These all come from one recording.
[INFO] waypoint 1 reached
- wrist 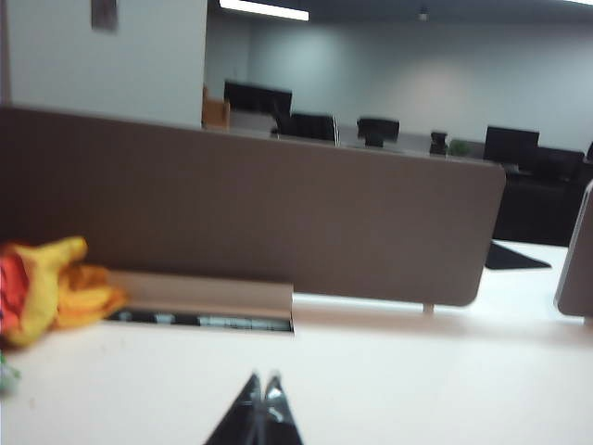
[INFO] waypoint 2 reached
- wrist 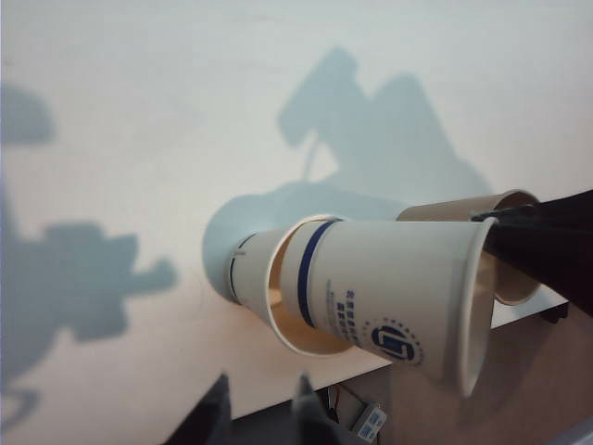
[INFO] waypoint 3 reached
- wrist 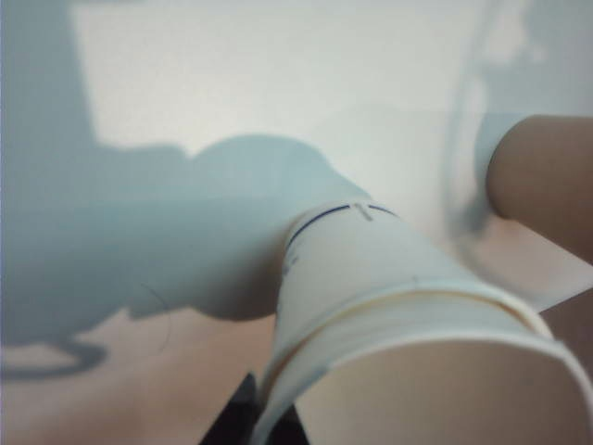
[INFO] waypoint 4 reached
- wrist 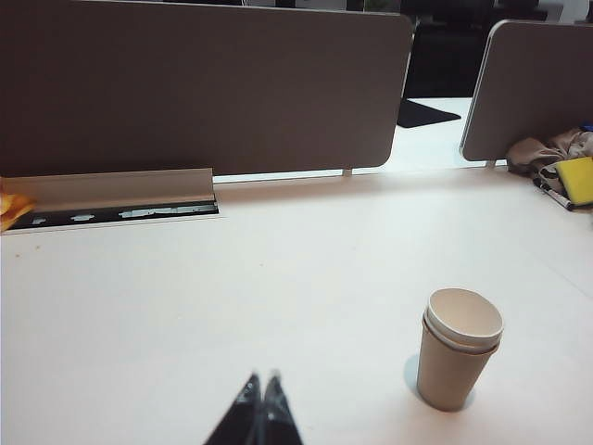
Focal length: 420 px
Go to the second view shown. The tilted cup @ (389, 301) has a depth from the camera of 16 cm.
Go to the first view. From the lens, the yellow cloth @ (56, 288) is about 71 cm away.
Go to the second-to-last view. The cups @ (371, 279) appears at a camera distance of 10 cm.
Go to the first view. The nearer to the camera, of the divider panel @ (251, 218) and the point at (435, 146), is the divider panel @ (251, 218).
